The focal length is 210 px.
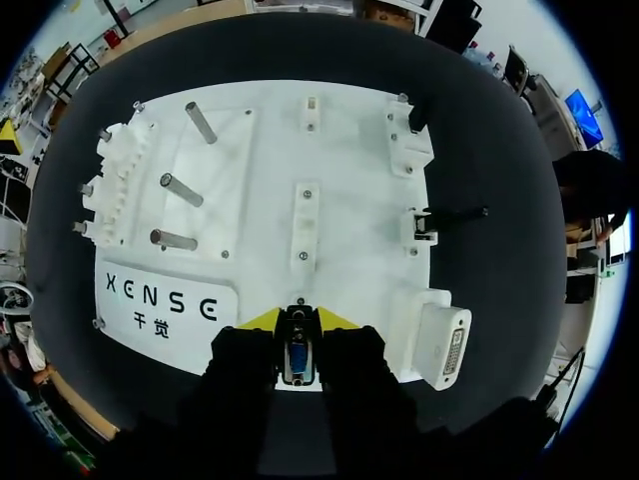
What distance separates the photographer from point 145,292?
0.12 metres

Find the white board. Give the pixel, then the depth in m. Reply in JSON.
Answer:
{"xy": [339, 170], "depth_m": 0.145}

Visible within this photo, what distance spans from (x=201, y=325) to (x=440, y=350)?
0.495 feet

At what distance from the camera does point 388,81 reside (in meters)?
0.17

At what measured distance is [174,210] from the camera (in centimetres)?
13.3

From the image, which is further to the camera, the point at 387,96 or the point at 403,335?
the point at 387,96

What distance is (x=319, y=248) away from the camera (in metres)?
0.14

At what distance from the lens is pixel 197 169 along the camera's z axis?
13.7cm

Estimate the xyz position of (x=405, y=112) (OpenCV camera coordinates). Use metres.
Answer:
(0.077, -0.095, 0.133)

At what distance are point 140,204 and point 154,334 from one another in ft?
0.35

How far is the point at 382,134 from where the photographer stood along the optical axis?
15.1 cm

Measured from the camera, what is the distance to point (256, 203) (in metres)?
0.14

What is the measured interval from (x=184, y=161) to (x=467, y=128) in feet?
0.95

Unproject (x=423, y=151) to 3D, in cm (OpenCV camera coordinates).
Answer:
(8.4, -6.0, 12.9)

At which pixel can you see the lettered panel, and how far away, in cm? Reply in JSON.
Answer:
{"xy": [165, 298], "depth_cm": 12.6}

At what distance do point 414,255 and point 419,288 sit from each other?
0.080ft

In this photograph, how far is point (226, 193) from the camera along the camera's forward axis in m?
0.14

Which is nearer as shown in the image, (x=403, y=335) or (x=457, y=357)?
(x=457, y=357)
